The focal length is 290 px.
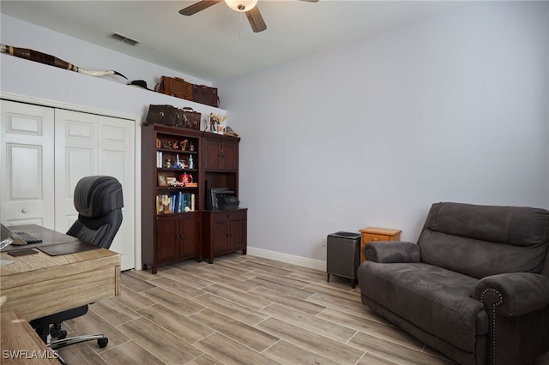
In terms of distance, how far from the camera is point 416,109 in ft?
10.4

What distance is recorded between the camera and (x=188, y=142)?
441 centimetres

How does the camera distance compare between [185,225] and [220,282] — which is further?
[185,225]

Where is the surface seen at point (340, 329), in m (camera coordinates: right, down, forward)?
(0.54, 1.20, 2.35)

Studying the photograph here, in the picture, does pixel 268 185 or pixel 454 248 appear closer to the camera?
pixel 454 248

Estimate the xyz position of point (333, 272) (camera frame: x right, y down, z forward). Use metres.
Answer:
(0.69, 1.06, 3.39)

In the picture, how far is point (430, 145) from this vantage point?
3.07m

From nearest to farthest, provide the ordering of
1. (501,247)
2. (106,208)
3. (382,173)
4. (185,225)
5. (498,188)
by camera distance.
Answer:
(106,208) < (501,247) < (498,188) < (382,173) < (185,225)

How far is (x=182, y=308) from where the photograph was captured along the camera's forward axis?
2693 mm

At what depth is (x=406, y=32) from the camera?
10.7 ft

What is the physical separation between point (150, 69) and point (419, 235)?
4352mm

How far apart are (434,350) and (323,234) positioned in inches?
78.3

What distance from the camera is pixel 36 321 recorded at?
1601mm

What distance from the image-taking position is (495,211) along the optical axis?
2.38 m

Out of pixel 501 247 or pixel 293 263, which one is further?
pixel 293 263

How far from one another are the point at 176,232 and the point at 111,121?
5.55ft

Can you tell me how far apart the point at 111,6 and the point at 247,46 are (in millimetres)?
1590

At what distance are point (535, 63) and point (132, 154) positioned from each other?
451 centimetres

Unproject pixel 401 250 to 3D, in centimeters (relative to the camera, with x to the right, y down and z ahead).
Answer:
(120, 64, 271)

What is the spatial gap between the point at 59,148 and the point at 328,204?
3.30 meters

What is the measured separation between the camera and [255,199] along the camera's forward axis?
15.4 ft

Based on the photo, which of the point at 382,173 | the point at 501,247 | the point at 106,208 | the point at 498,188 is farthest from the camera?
the point at 382,173

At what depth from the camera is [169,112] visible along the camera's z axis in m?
3.91
